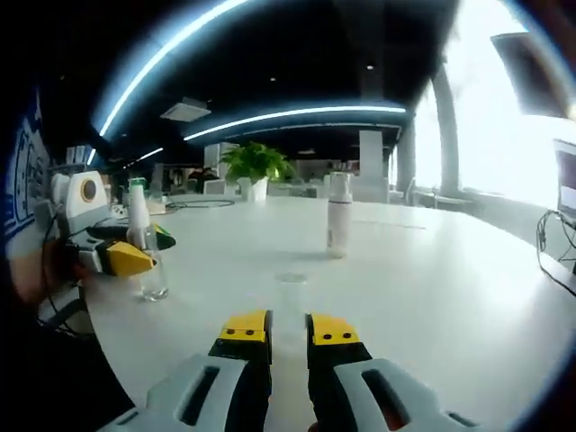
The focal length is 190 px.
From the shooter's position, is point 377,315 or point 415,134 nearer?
point 377,315

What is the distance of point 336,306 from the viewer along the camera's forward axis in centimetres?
16.0

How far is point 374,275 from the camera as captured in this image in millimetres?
214

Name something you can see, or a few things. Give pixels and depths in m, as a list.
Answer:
- table [387,279]: 0.203 m
- potted plant [256,166]: 0.896 m

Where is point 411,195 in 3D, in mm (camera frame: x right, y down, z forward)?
(1589, -375, 2285)

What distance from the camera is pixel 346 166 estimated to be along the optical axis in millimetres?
5291

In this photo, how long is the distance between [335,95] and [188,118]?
10.504 feet

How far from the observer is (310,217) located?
23.10 inches

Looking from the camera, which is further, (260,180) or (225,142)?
(225,142)

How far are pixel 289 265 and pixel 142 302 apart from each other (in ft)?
0.61

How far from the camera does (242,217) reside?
0.57 m

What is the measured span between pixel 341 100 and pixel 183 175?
455.4cm

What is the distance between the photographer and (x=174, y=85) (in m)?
2.19

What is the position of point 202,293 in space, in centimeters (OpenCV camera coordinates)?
(-9.6, 7.2, 16.9)

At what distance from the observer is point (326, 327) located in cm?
8.4

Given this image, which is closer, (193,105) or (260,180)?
(260,180)

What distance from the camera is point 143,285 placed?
0.450ft

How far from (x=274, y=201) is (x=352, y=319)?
0.93m
